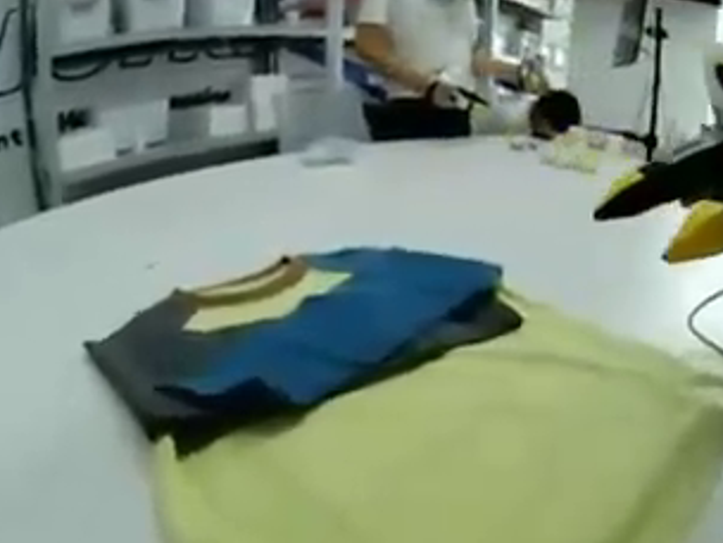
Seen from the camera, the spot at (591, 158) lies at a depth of 1.458 m.
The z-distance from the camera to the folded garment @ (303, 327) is 0.371 m.
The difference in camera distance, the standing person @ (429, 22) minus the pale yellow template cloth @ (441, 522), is 1.343 m.
